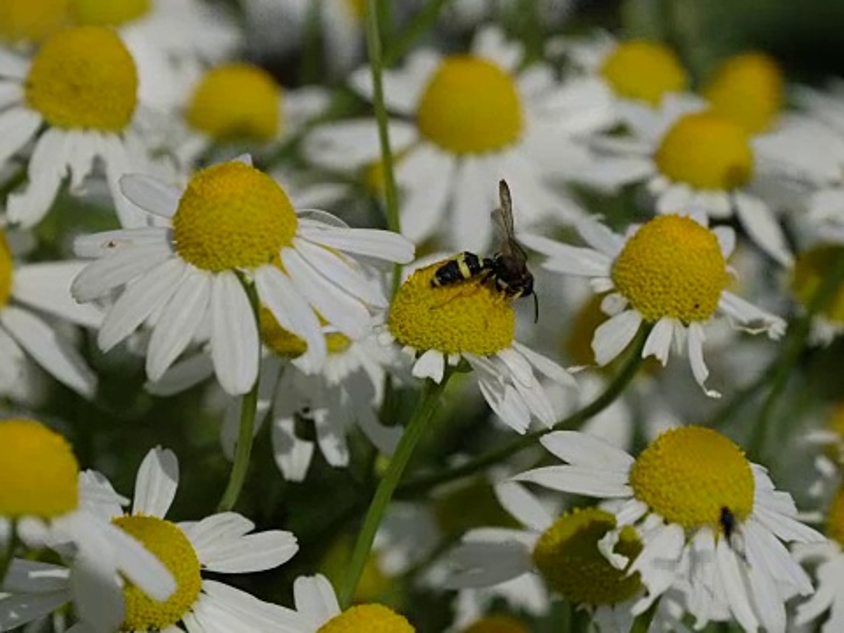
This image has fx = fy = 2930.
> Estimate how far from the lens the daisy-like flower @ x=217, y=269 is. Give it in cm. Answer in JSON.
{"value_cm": 20.2}
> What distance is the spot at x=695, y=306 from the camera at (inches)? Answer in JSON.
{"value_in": 8.5}
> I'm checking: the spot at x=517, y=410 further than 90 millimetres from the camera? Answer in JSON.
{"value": true}
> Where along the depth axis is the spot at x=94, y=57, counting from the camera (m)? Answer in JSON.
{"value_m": 0.239}
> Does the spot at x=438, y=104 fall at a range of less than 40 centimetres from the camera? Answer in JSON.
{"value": true}
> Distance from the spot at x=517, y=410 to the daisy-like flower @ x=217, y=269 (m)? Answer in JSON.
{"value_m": 0.023}
